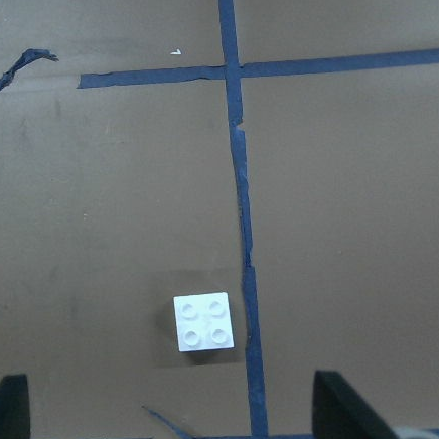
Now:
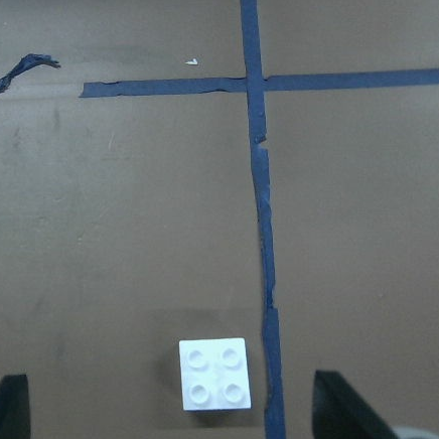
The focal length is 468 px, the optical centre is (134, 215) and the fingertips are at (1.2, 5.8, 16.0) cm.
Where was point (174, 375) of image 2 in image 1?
[170, 324]
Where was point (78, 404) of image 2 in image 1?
[91, 352]
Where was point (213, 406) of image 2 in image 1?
[203, 347]
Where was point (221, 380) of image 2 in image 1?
[208, 326]
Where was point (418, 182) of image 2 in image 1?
[373, 156]
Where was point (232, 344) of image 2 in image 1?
[217, 298]
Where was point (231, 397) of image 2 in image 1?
[217, 339]
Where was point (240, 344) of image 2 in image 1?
[223, 297]
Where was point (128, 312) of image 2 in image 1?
[129, 275]
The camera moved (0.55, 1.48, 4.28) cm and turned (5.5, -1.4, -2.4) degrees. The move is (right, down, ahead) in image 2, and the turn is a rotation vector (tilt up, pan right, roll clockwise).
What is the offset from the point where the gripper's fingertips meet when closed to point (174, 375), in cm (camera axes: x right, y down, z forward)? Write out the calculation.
In image 1: (170, 324)
Lens distortion: small
Corrected for the turn = (170, 324) rotated by (-5.5, 1.4, 2.4) degrees = (177, 375)
Parallax in x = 177 - 174 = 3 px, too small to triangulate
Estimated depth: about 24.4 cm
Right of the camera = (x - centre x) * depth / focal length = (174 - 134) * 24.4 / 468 = 2.1 cm
Down from the camera = (y - centre y) * depth / focal length = (375 - 215) * 24.4 / 468 = 8.3 cm
From the fingertips = (right, down, depth) - fingertips = (2.1, 8.3, 24.4) - (1.2, 5.8, 16.0) = (0.9, 2.5, 8.4) cm
Between the fingers? no
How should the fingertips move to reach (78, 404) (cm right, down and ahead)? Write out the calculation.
In image 1: (91, 352)
Lens distortion: small, but the point shifts too little to triangulate reliably
Estimated depth: about 24.5 cm
Right of the camera = (x - centre x) * depth / focal length = (78 - 134) * 24.5 / 468 = -2.9 cm
Down from the camera = (y - centre y) * depth / focal length = (404 - 215) * 24.5 / 468 = 9.9 cm
From the fingertips = (right, down, depth) - fingertips = (-2.9, 9.9, 24.5) - (1.2, 5.8, 16.0) = (-4.1, 4.1, 8.5) cm
Between the fingers? no
